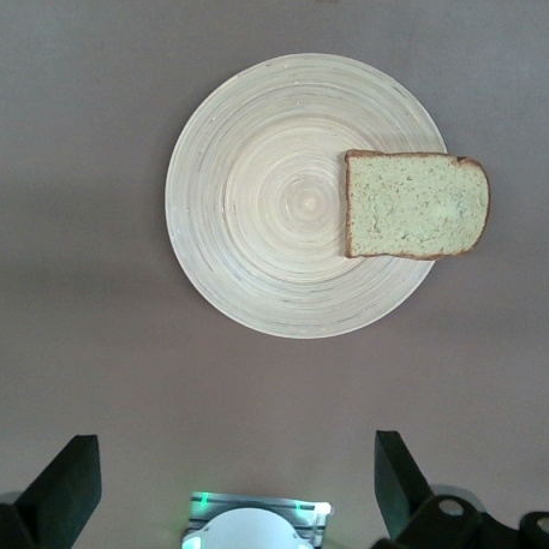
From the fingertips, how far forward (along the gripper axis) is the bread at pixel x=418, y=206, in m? 0.326 m
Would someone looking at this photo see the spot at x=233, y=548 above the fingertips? No
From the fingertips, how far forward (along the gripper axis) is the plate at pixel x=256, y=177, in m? 0.358 m
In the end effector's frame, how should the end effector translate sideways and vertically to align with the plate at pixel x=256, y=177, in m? 0.004 m to the left; 0.128 m up
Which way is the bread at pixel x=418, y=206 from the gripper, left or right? Right
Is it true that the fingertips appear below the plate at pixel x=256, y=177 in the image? Yes
